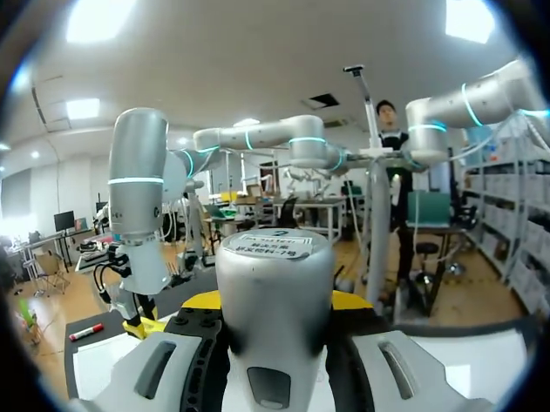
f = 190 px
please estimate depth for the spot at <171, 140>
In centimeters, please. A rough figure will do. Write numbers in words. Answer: three hundred eighty-six centimetres
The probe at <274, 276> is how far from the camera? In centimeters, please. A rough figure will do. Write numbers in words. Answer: six centimetres
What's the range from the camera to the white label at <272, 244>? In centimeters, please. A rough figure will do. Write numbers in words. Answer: eight centimetres
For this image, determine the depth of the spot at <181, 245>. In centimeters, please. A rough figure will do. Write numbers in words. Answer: three hundred forty-nine centimetres
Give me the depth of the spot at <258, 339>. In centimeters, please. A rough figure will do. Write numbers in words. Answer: six centimetres
